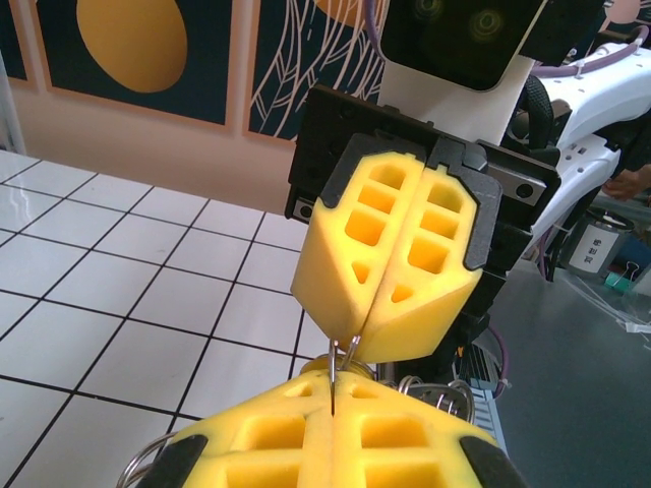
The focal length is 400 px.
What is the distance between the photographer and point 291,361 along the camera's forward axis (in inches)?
18.17

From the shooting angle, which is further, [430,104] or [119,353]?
[119,353]

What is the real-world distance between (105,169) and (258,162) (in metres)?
0.300

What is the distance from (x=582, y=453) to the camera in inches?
17.19

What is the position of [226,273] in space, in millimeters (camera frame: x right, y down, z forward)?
(-135, 39, 559)

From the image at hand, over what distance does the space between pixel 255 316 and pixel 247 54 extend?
1.355 ft

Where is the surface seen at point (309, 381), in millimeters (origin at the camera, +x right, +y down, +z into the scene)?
(-3, 28, 84)

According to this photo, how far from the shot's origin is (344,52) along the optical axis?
0.613m

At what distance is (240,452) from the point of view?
61mm

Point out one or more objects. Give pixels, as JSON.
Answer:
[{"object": "keyring", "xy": [333, 368]}]

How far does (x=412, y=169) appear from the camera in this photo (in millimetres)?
129

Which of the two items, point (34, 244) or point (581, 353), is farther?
point (581, 353)

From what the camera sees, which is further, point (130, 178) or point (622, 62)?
point (130, 178)

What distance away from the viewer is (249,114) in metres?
0.685

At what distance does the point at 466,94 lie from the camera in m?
0.144

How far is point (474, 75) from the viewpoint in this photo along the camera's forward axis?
13.0 cm

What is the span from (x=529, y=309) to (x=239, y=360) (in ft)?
1.477

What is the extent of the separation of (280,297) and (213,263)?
11.1cm
